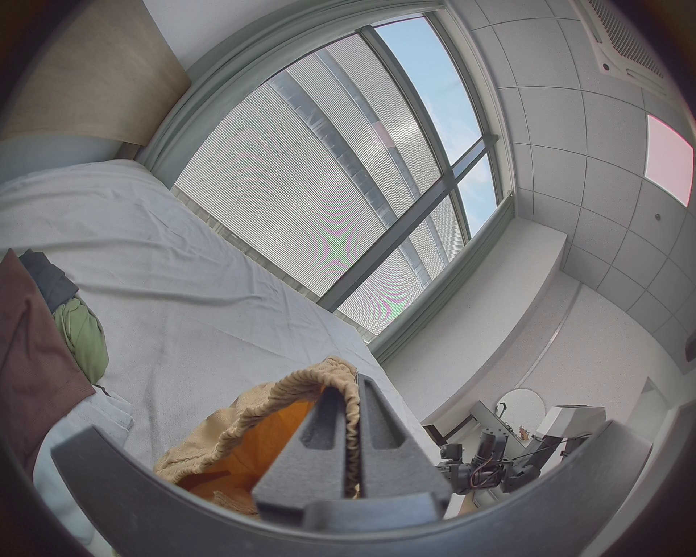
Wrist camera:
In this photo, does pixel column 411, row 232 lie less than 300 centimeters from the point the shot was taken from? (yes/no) Yes
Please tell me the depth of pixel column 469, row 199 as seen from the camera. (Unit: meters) About 1.75 meters
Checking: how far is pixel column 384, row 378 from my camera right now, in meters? About 1.17 meters
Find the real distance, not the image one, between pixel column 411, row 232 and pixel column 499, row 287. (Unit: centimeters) About 130 centimeters
